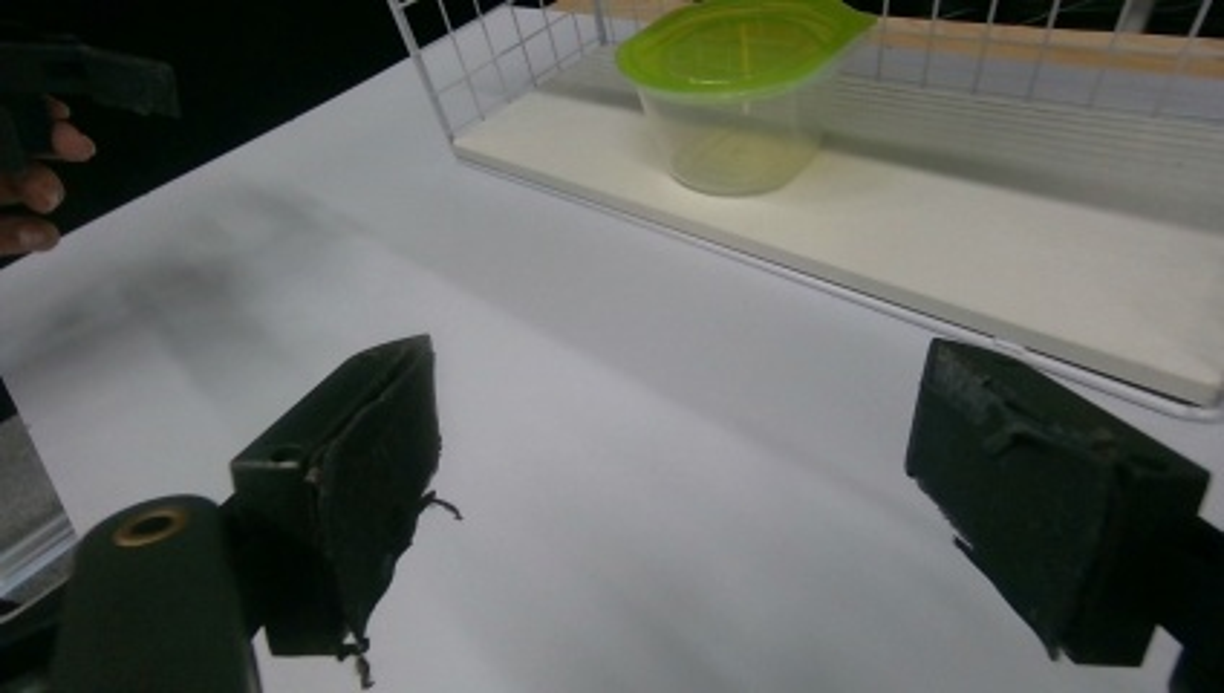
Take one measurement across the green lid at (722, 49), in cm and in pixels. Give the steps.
Actual size ~ 10.1 cm
Opposite edges: (622, 49), (844, 49)
Apparent size = 844 - 622 = 222 px
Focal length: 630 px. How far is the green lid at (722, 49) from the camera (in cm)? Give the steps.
Distance from the camera = focal length * actual size / apparent size = 630 * 10.1 / 222 = 28.7 cm
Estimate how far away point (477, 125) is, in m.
0.418
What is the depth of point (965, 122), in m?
0.308
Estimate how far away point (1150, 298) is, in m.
0.215
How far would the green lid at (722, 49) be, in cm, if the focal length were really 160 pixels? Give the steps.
Distance from the camera = focal length * actual size / apparent size = 160 * 10.1 / 222 = 7.3 cm
